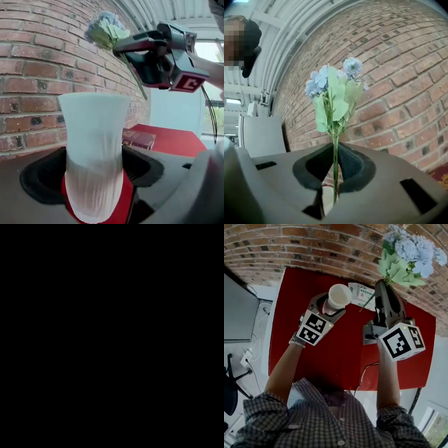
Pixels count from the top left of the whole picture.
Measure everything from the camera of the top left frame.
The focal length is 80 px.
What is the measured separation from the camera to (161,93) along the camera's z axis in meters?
1.578

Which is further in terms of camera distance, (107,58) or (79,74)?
(107,58)

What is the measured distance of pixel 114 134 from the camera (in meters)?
0.081

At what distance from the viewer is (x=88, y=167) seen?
71 millimetres

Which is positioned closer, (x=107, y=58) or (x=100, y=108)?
(x=100, y=108)

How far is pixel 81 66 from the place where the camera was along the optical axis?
0.280 meters

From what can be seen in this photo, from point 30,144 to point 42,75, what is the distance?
0.231 meters

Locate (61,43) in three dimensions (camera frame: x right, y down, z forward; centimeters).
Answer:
(-17.7, -26.9, 19.2)

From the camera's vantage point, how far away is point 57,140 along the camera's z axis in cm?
22.4

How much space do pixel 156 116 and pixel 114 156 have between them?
73.63 inches

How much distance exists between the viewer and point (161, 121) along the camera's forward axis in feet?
5.370

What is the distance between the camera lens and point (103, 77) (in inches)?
15.73

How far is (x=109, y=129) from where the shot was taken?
7.6 cm

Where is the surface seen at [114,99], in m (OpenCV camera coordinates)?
(0.002, -0.012, 0.072)

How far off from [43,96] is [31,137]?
0.137 m

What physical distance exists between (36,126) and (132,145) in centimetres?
38.6

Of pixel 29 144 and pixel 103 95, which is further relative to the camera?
pixel 29 144
